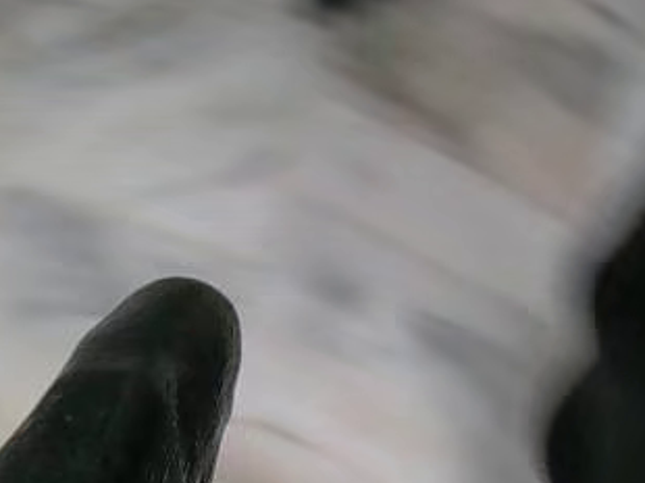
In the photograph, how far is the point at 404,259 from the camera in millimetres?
771

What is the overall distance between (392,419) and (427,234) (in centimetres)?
17.7

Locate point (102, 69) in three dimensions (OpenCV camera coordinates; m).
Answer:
(-0.209, -0.163, 0.833)

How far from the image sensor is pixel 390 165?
31.74 inches

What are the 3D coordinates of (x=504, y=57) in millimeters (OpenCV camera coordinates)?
(190, -190, 867)

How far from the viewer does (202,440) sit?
8.0 cm

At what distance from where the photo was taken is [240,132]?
811 millimetres

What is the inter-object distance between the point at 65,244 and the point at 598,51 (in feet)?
1.874

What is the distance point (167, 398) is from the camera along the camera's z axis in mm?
73

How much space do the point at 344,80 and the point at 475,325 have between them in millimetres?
278

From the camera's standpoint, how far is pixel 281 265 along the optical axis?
764 millimetres

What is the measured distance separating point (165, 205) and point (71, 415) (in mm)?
728

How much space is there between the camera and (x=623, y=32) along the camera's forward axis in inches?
35.09

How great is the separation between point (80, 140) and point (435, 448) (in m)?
0.433

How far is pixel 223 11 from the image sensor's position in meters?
0.866

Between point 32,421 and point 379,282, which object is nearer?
point 32,421

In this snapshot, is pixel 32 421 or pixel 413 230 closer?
pixel 32 421

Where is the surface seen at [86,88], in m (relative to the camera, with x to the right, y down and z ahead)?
(-0.223, -0.144, 0.825)

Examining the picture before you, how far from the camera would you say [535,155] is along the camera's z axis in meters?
0.818

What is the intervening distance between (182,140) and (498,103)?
314mm
